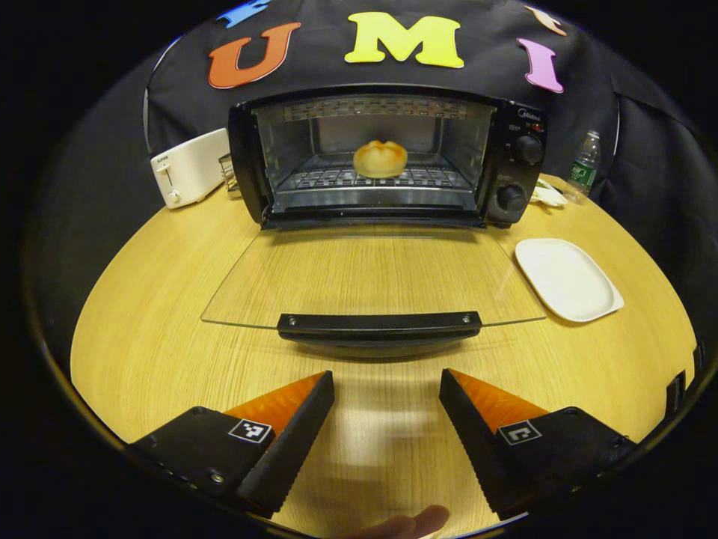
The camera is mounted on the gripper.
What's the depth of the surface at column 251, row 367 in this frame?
That's 154 millimeters.
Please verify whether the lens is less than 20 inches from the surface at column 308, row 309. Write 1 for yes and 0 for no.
1
